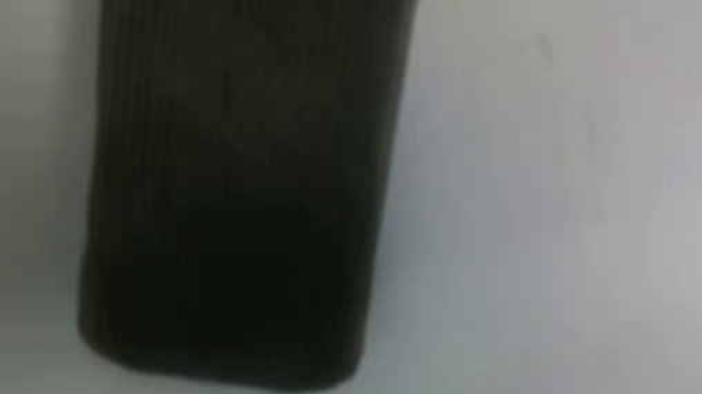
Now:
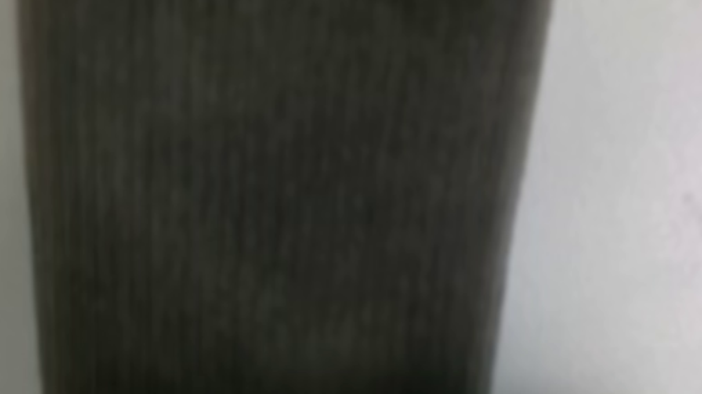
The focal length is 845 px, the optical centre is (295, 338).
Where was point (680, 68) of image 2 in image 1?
out of view
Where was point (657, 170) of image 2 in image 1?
[516, 20]
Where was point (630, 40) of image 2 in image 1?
out of view
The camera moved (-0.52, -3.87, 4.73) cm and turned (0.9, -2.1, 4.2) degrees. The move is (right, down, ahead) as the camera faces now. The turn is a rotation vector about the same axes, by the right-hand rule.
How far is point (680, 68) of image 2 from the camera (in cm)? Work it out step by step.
In image 1: out of view, so can't triangulate
Depth by eye ~ 11.2 cm
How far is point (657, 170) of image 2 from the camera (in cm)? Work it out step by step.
In image 1: (516, 20)
Lens distortion: small
With the camera's turn undone = (516, 20) rotated by (-0.9, 2.1, -4.2) degrees = (524, 16)
Shift in y = 16 - 170 = -154 px
Pixels from centre = 16 - 338 = -322 px
Depth = (focal length * move down - pixels from centre * move ahead) / shift = (845 * (-3.87) - (-322) * 4.73) / (-154) = (-3270.15 - (-1523.06)) / (-154) = -1747.09 / (-154) = 11.3 cm
